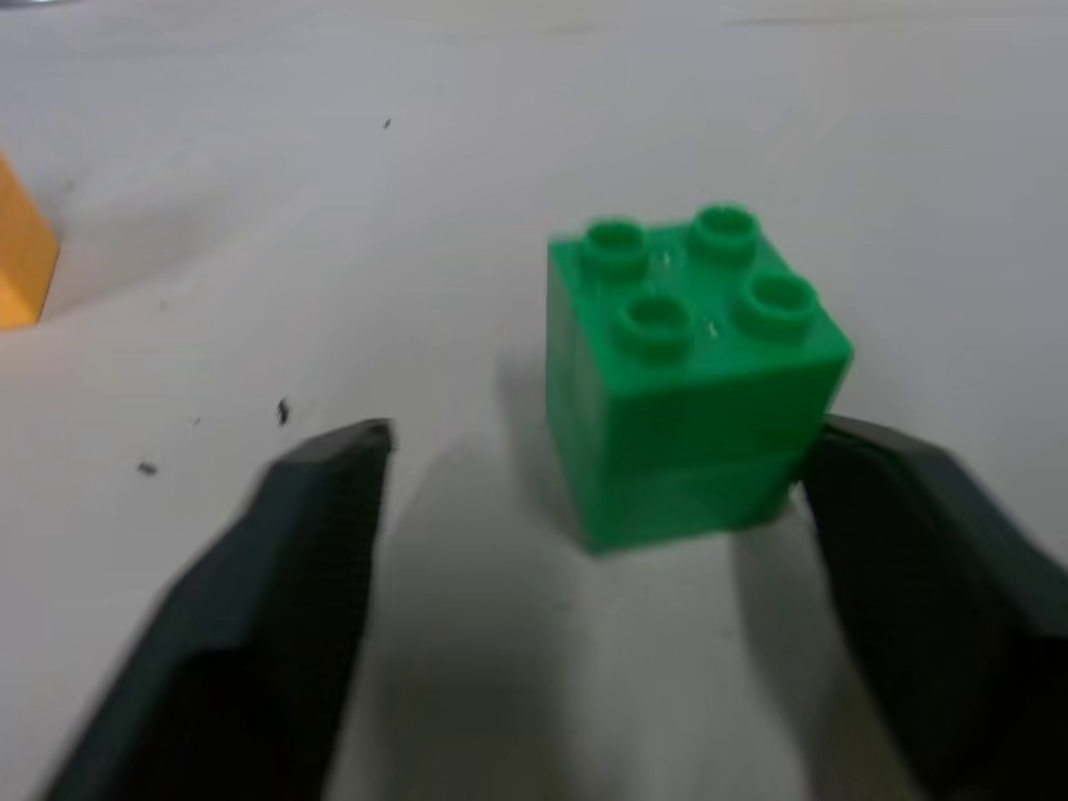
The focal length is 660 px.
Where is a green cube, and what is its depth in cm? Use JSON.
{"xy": [693, 376], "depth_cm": 7.7}
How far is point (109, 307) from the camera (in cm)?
15.1
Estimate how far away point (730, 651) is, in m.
0.094
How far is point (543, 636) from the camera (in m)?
0.096
